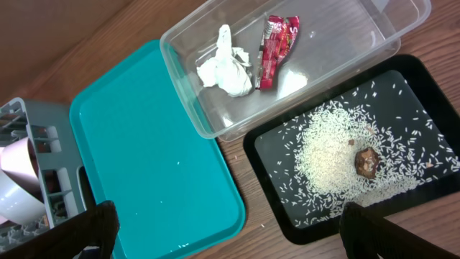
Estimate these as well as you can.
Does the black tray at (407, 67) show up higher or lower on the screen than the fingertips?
higher
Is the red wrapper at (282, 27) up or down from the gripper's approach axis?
up
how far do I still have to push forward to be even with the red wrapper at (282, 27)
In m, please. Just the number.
0.344
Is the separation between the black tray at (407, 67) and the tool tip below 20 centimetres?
no
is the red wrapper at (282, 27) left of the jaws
no
